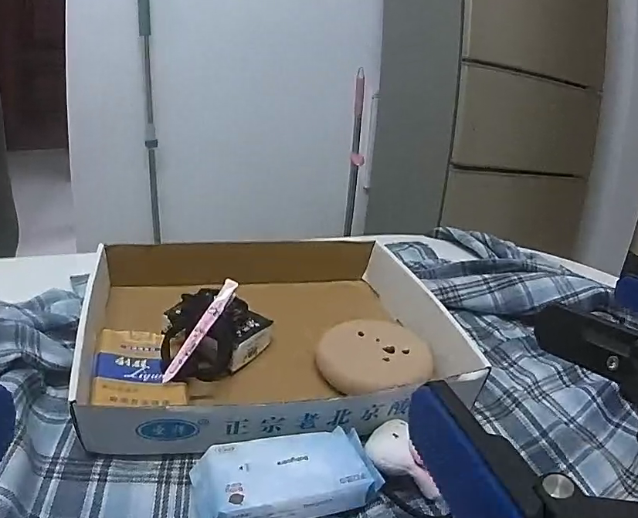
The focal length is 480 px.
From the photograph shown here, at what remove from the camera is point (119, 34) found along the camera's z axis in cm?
115.0

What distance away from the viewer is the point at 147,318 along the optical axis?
0.34 meters

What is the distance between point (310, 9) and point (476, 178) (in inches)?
27.39

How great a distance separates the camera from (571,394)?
1.055ft

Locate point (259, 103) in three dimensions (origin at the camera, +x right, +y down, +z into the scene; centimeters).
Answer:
(-16.8, -46.7, 136.7)

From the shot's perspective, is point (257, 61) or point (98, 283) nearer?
point (98, 283)

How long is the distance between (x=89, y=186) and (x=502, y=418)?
4.384 ft

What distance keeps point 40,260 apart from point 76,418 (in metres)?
0.27

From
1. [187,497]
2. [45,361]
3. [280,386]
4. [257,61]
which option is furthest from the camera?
[257,61]

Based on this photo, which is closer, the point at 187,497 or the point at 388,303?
the point at 187,497

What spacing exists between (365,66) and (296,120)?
28.7cm

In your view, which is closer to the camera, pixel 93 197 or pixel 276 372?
pixel 276 372

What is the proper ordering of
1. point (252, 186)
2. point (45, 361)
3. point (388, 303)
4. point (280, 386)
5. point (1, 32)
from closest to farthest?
point (45, 361) → point (280, 386) → point (388, 303) → point (252, 186) → point (1, 32)

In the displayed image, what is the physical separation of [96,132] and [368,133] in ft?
2.80

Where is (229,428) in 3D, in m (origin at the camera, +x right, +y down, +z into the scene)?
(-0.043, 0.087, 0.229)

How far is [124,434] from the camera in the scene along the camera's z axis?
0.21 metres

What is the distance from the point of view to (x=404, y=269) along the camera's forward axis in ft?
1.26

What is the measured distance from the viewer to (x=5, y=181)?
917mm

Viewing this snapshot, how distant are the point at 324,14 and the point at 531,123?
0.69 meters

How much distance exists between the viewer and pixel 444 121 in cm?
110.8

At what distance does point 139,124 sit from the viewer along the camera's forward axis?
127.8cm

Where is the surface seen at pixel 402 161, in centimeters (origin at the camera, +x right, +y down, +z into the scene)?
(24.8, -27.4, 134.1)

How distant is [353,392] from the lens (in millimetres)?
290
